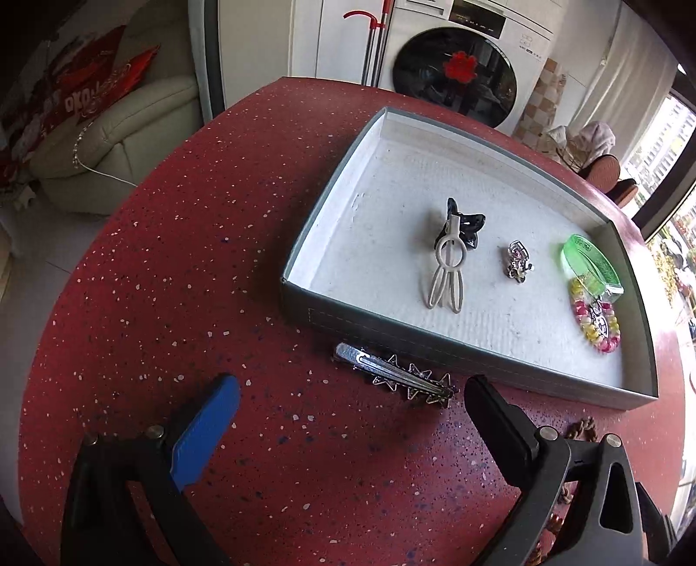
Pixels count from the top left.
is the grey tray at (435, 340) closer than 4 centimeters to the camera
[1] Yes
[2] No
2

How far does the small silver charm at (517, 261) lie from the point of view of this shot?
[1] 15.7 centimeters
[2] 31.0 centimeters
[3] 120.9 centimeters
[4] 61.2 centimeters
1

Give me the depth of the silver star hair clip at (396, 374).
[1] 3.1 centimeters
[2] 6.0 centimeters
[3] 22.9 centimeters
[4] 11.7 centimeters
4

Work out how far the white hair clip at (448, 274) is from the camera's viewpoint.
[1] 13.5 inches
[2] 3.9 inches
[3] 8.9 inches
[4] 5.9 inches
4

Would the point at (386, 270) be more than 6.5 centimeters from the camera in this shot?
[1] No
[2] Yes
2

